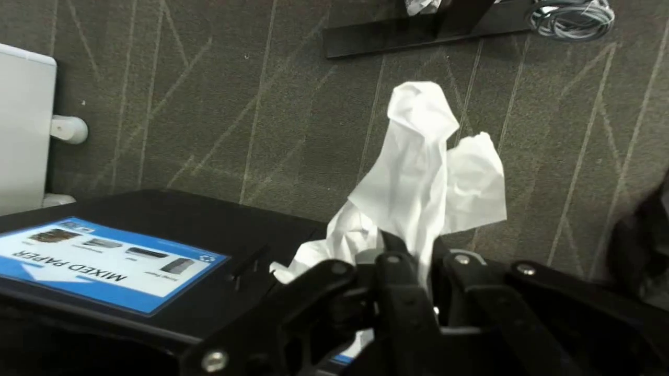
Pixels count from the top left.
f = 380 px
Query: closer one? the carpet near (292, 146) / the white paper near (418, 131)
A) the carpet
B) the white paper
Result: B) the white paper
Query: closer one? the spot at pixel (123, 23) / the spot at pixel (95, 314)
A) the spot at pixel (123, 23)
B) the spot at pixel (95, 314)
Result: B) the spot at pixel (95, 314)
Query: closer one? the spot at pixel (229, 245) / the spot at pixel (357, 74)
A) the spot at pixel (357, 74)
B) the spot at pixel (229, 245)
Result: B) the spot at pixel (229, 245)
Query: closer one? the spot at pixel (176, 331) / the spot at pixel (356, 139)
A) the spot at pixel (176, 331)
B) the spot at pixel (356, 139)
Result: A) the spot at pixel (176, 331)
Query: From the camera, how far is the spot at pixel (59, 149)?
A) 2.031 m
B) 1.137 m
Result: B) 1.137 m
